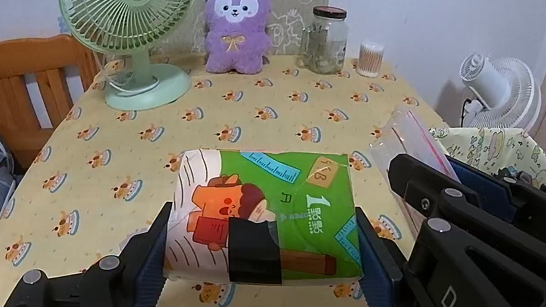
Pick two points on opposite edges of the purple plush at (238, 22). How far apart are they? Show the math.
True size ≈ 12.6 cm
Edge pixels: (206, 22), (267, 22)
Size in the image = 267 - 206 = 61 px
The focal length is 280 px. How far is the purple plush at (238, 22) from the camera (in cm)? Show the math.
Depth = focal length * true size / size in the image = 280 * 12.6 / 61 = 57.8 cm
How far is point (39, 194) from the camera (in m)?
0.283
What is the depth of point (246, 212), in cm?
10.2
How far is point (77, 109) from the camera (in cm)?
45.4
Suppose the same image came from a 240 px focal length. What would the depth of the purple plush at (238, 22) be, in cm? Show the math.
Depth = focal length * true size / size in the image = 240 * 12.6 / 61 = 49.6 cm
